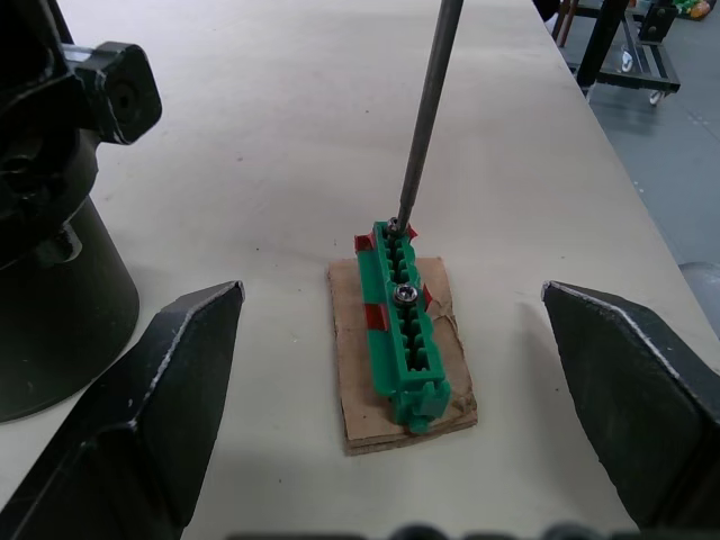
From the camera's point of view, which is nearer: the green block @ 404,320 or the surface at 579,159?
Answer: the green block @ 404,320
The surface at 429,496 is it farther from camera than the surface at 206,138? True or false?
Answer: false
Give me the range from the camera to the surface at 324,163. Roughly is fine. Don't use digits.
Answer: six inches
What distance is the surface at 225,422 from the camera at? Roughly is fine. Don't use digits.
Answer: four inches
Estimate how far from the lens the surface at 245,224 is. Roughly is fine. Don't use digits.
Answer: five inches
